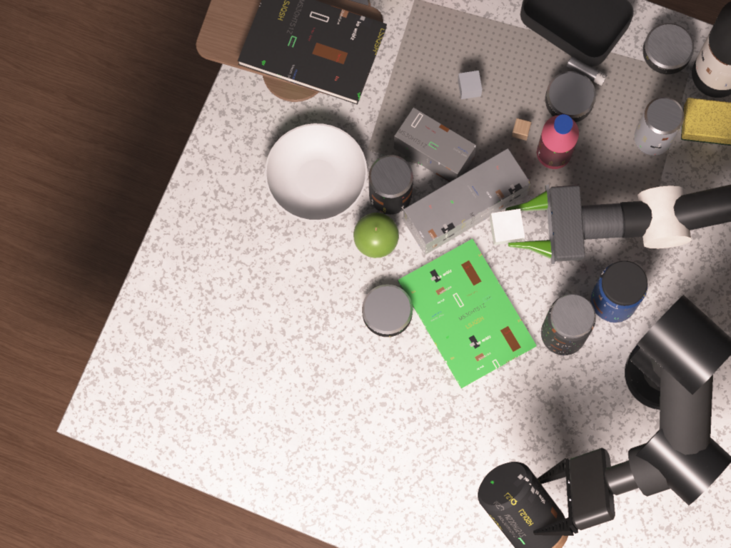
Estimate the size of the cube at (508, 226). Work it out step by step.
True size ≈ 5.0 cm
Edges: (491, 229), (522, 224)
Size in pixels = √((522 - 491)² + (229 - 224)²) = 31 px
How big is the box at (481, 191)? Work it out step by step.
True size ≈ 21.3 cm
Edges: (411, 233), (521, 169)
Size in pixels = √((521 - 411)² + (233 - 169)²) = 127 px
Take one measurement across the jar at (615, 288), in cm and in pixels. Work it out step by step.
True size ≈ 7.6 cm
Edges: (599, 278), (639, 304)
Size in pixels = √((639 - 599)² + (304 - 278)²) = 48 px
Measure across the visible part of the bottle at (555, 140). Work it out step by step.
True size ≈ 5.9 cm
Edges: (540, 135), (574, 147)
Size in pixels = √((574 - 540)² + (147 - 135)²) = 36 px
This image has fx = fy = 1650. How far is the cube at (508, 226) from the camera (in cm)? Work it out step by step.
Distance = focal length · true size / size in pixels = 1650 · 5.0 / 31 = 266.1 cm
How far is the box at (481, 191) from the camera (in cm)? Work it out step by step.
Distance = focal length · true size / size in pixels = 1650 · 21.3 / 127 = 276.7 cm
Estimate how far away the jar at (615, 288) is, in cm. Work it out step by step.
Distance = focal length · true size / size in pixels = 1650 · 7.6 / 48 = 261.2 cm
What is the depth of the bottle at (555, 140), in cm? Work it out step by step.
Distance = focal length · true size / size in pixels = 1650 · 5.9 / 36 = 270.4 cm
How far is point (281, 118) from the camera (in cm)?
287.2
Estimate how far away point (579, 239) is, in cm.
267.9
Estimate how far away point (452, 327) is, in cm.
277.2
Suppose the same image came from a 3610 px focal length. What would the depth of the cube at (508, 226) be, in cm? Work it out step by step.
Distance = focal length · true size / size in pixels = 3610 · 5.0 / 31 = 582.3 cm
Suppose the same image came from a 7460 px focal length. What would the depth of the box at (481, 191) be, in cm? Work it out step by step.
Distance = focal length · true size / size in pixels = 7460 · 21.3 / 127 = 1251.2 cm
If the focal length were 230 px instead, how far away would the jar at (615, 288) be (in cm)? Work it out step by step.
Distance = focal length · true size / size in pixels = 230 · 7.6 / 48 = 36.4 cm
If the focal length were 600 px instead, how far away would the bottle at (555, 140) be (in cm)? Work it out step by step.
Distance = focal length · true size / size in pixels = 600 · 5.9 / 36 = 98.3 cm
